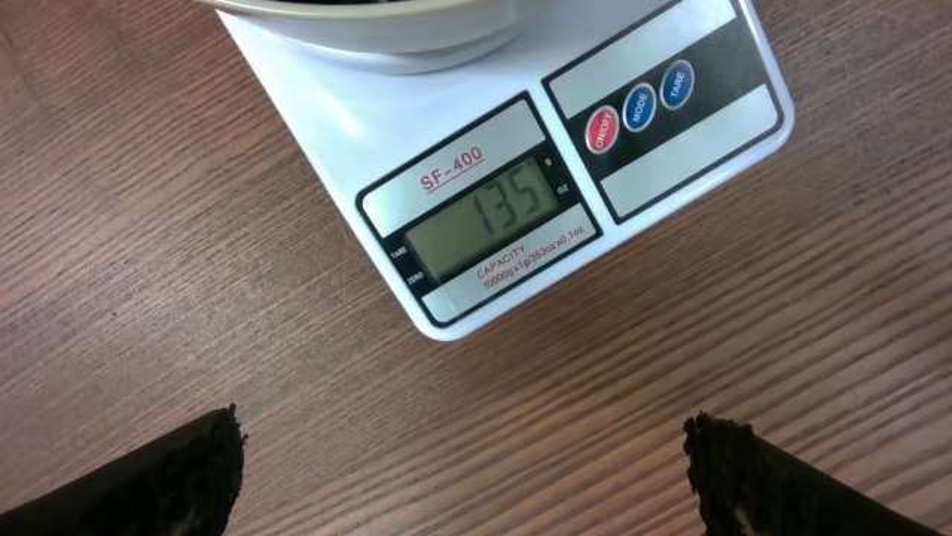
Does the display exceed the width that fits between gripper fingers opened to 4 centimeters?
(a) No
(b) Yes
(a)
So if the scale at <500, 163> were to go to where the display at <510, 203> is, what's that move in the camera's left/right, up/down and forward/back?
Right: 0.4 centimeters, then down: 1.3 centimeters, then forward: 0.3 centimeters
